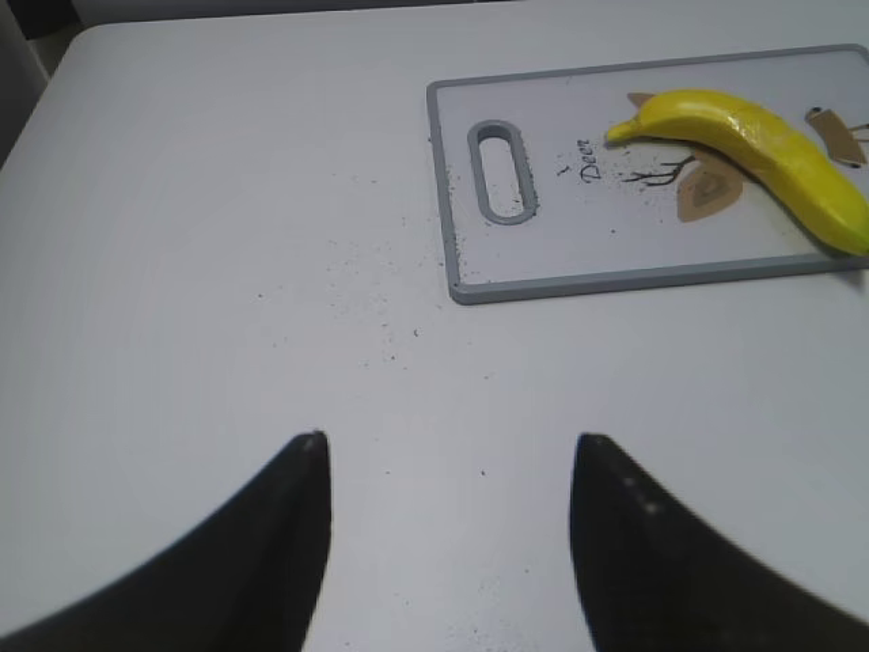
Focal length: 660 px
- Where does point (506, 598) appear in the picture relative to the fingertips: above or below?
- Point (506, 598) appears below the fingertips in the picture.
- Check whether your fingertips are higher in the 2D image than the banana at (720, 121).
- No.
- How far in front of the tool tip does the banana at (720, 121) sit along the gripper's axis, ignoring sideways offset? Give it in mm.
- Estimated 374 mm.
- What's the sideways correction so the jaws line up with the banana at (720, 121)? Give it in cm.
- Looks like 18.8 cm to the right.
